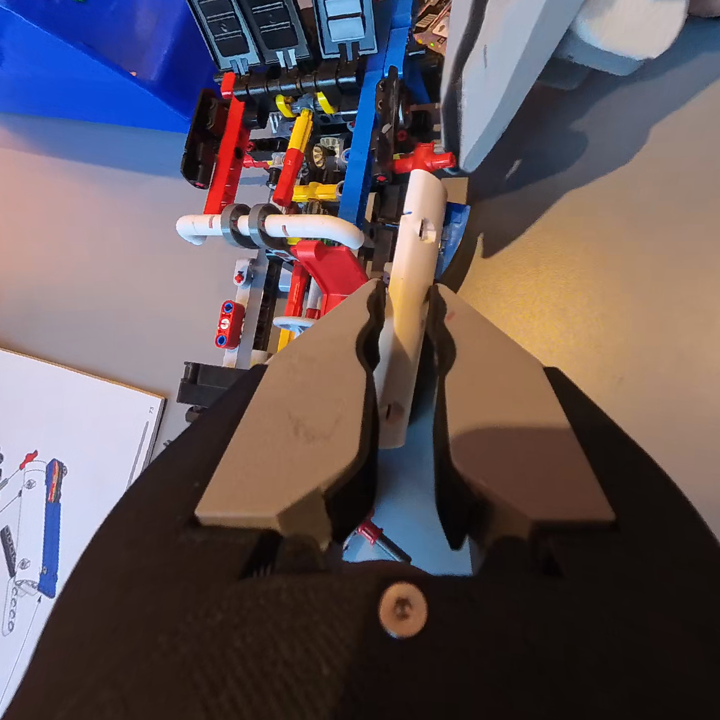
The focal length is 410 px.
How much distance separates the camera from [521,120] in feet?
0.58

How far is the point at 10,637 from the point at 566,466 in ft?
1.04

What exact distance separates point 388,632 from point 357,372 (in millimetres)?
52

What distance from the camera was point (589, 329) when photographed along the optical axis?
0.15m

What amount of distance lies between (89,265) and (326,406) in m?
0.26

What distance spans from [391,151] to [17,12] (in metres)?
0.16

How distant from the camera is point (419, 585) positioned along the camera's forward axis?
0.05 metres

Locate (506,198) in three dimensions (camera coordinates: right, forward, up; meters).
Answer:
(0.069, 0.175, 0.075)

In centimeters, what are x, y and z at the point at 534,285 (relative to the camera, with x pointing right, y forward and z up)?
(7.7, 16.6, 3.3)

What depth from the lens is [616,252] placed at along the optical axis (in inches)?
6.05

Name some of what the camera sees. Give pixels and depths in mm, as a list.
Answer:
- partly built lego model (357, 135): 153 mm
- bent white pipe (289, 227): 139 mm
- long white panel (418, 230): 138 mm
- red axle pin (426, 159): 136 mm
- open instruction booklet (27, 446): 277 mm

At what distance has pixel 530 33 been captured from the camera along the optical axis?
0.318ft

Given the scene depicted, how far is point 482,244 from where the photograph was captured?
177 mm

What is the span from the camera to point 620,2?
100mm

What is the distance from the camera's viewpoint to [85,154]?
299mm
